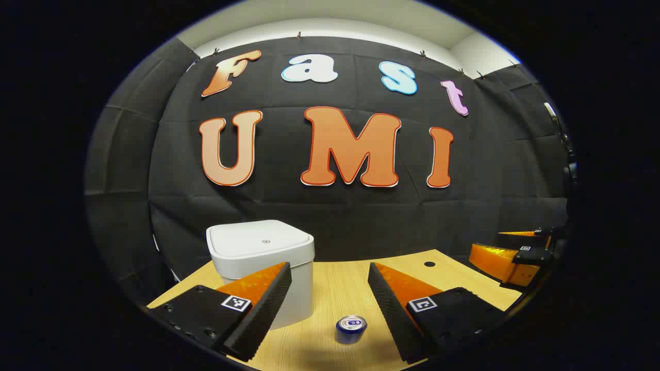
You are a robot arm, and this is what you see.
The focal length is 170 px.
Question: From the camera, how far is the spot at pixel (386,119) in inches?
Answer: I'd estimate 22.4 inches.

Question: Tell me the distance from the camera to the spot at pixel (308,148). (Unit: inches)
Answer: About 22.3 inches from the camera.

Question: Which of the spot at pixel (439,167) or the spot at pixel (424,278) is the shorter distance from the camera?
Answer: The spot at pixel (424,278), I think.

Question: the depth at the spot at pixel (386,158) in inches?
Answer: Maybe 23.2 inches.

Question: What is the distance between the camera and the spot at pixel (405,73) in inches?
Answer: The camera is 21.8 inches from the spot at pixel (405,73).

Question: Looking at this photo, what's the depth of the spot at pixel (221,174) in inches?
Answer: About 21.5 inches.

